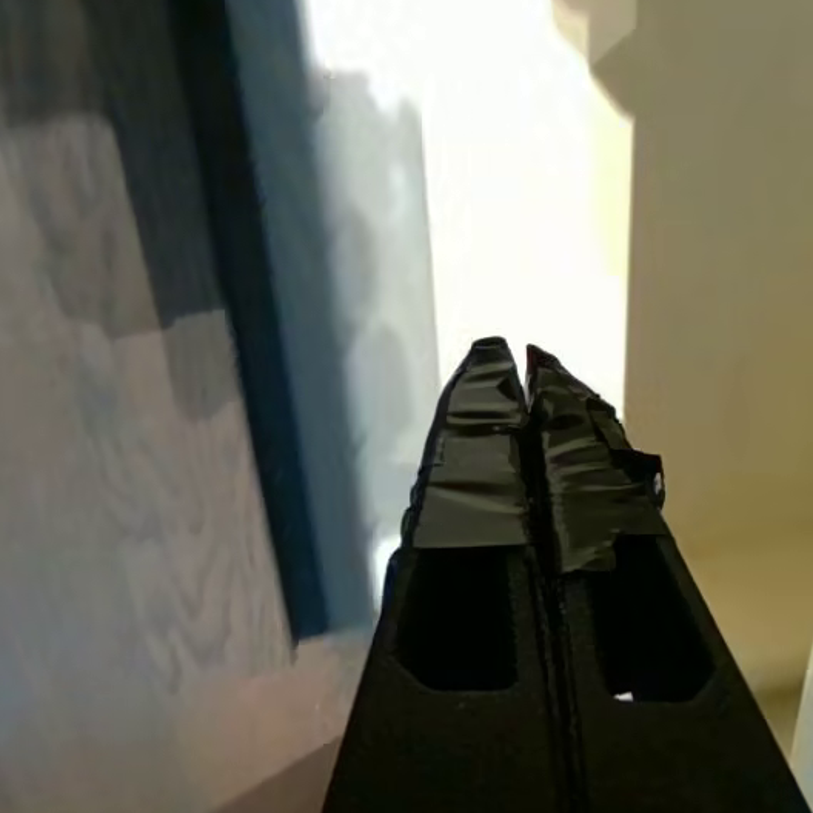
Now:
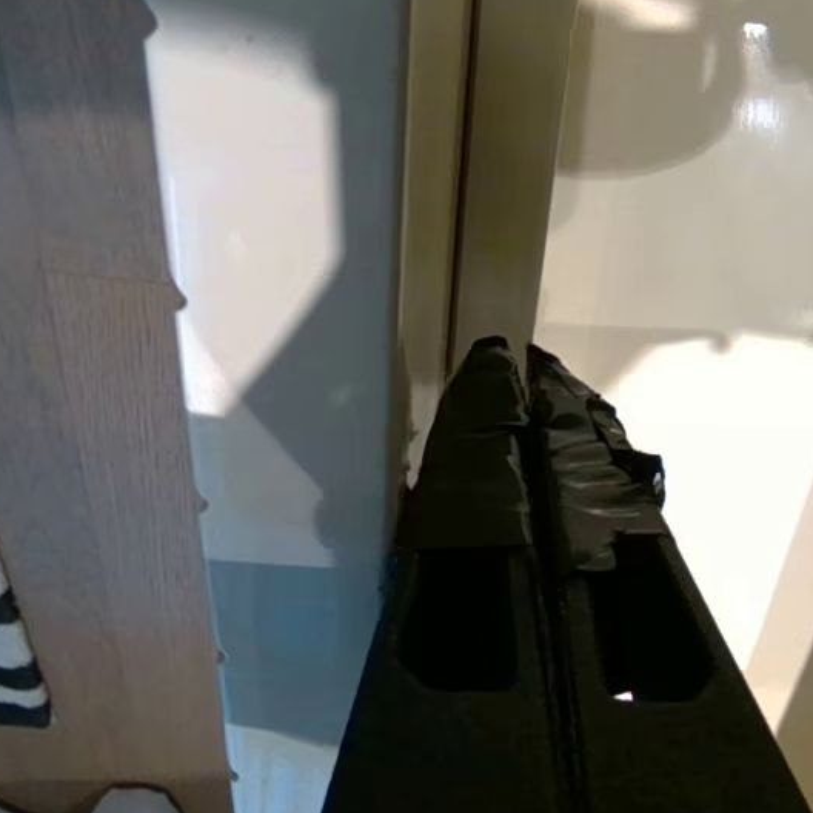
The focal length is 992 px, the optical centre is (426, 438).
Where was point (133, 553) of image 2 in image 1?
out of view
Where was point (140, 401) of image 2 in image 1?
out of view
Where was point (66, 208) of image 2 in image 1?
out of view
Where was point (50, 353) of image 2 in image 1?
out of view
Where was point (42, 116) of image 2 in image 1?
out of view
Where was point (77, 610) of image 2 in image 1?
out of view
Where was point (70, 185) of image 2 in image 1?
out of view
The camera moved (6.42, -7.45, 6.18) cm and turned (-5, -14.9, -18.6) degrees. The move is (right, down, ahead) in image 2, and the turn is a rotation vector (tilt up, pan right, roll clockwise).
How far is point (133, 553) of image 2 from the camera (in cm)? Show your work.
Same point in image 1: out of view, so can't triangulate
Depth ≈ 70.3 cm
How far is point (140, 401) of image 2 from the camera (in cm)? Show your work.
Same point in image 1: out of view, so can't triangulate
Depth ≈ 62.1 cm
